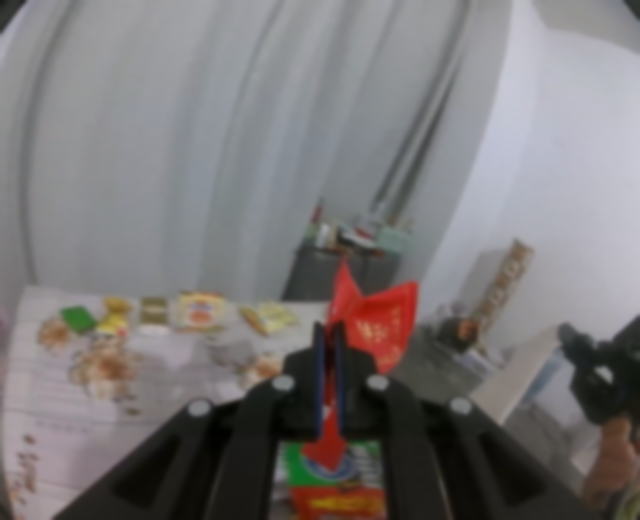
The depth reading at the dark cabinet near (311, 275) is 115.0 cm.
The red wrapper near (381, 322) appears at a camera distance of 14.6 cm.
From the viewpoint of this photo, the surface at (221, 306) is 48.9 cm away.
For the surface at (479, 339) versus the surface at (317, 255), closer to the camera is the surface at (317, 255).
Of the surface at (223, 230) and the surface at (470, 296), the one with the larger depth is the surface at (470, 296).
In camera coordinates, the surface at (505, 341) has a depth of 138.8 cm.
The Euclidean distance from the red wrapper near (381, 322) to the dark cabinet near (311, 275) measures 100.6 cm.
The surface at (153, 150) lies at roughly 70.9 cm from the camera.
